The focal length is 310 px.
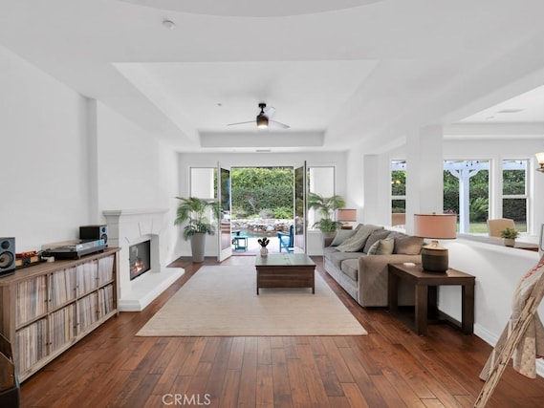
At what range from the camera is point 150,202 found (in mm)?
5446

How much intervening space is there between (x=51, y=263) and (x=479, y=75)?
430 centimetres

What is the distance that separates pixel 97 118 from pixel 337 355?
370 centimetres

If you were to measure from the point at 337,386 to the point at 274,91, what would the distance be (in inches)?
137

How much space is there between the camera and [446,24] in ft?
7.11

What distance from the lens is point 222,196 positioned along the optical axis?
6.94 metres

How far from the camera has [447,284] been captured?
3.10 meters

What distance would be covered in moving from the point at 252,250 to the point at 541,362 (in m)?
6.53

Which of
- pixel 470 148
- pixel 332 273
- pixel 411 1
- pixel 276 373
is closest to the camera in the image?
pixel 411 1

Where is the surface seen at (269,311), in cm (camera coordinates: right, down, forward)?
(-4, 130, 366)

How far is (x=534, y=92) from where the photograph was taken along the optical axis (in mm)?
3900

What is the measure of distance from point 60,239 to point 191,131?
331cm

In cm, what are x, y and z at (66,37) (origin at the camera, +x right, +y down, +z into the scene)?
(-154, -125, 223)

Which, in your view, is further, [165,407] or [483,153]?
[483,153]

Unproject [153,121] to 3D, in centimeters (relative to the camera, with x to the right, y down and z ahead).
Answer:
(-181, -125, 458)

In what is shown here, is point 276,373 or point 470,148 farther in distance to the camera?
point 470,148

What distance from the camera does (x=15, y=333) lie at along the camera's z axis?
2.11 meters

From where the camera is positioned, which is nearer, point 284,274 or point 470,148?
point 284,274

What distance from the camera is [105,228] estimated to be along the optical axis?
3454 millimetres

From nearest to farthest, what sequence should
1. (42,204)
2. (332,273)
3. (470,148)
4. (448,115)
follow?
1. (42,204)
2. (448,115)
3. (332,273)
4. (470,148)

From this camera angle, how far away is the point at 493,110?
4644mm

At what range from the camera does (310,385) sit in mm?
2241

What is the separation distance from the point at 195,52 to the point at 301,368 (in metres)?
2.71
